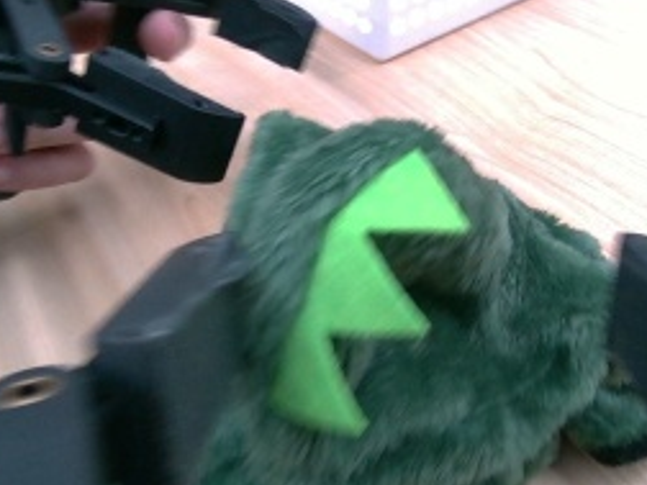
Does the camera see point (258, 322) from a shorter distance than point (555, 165)? True or false?

True.

Is point (283, 460) or point (388, 21) the nearer one?

point (283, 460)

Point (263, 62) or point (114, 465): which one is farther away from the camera?

point (263, 62)

Point (594, 109) is how far from the camera in centimeters? Just the number.

28.8

Distance of point (594, 109) relative to point (555, 165) in centimeters? Just the number.

5.4

